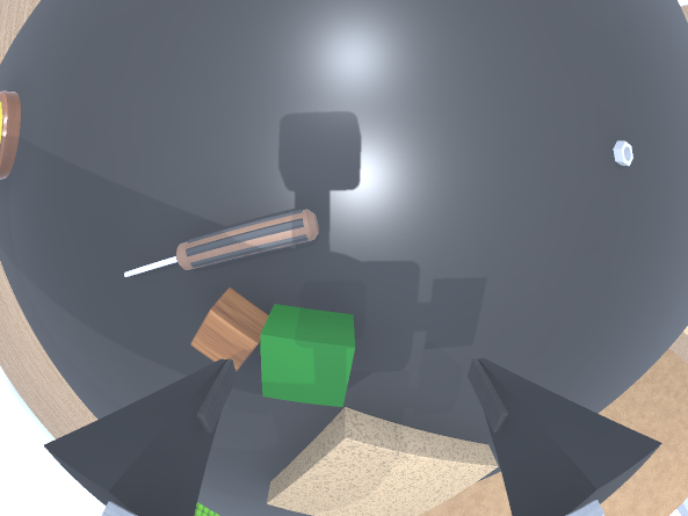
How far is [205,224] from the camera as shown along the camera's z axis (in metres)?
0.137

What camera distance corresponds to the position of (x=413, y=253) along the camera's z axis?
0.143 m

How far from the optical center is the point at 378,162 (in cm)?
12.8

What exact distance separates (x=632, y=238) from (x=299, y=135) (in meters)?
0.262

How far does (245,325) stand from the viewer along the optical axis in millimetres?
132

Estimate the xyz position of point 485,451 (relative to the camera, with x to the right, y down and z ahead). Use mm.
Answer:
(132, 182, 191)

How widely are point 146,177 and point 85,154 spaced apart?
66 millimetres

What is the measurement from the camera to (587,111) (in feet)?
0.367

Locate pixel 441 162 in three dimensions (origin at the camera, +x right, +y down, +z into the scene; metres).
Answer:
(0.049, -0.048, 0.128)

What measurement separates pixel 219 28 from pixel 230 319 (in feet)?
0.514

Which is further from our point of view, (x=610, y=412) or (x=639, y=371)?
(x=610, y=412)

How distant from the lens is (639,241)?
0.138 metres

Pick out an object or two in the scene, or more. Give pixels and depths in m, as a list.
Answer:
- cube [230,329]: 0.124 m
- block [306,355]: 0.126 m
- nut [620,153]: 0.112 m
- box [377,471]: 0.165 m
- screwdriver [243,241]: 0.124 m

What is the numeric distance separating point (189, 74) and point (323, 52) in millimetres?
73

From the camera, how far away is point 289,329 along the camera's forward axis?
130 millimetres

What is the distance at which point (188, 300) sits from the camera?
15.2cm

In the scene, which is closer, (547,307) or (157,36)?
(157,36)
